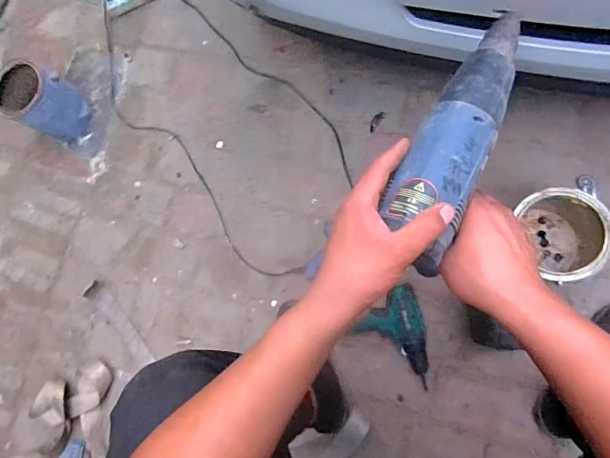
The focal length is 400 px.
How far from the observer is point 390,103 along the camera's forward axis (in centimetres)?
90.3

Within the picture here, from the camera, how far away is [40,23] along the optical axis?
1207 mm

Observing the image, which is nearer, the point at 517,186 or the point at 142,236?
the point at 517,186

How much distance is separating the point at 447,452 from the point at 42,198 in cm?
119.1

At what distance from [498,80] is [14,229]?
4.098 feet

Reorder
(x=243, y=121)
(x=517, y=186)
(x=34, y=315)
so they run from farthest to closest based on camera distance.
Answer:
(x=34, y=315) → (x=243, y=121) → (x=517, y=186)

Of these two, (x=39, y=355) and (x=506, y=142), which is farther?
(x=39, y=355)

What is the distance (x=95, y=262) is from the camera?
3.476 ft

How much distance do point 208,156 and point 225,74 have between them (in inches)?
8.20

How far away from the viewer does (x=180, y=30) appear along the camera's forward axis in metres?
1.073

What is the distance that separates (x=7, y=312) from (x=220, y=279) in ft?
2.093

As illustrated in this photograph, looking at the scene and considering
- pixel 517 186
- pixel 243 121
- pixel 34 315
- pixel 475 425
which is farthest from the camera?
pixel 34 315

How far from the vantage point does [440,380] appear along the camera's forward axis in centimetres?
79.7

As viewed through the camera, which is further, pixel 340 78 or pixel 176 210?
pixel 176 210

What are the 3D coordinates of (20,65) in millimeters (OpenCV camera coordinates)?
(-709, -406, 1043)

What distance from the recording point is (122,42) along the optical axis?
3.689 ft

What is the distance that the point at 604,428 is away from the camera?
25.4 centimetres

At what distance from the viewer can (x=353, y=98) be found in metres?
0.932

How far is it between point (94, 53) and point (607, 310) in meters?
1.366

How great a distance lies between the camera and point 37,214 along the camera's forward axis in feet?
3.670

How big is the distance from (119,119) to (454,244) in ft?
3.412

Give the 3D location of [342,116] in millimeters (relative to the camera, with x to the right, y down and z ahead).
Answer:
(90, -264, 935)

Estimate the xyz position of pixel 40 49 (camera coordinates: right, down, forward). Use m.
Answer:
(-0.741, -0.504, 1.175)
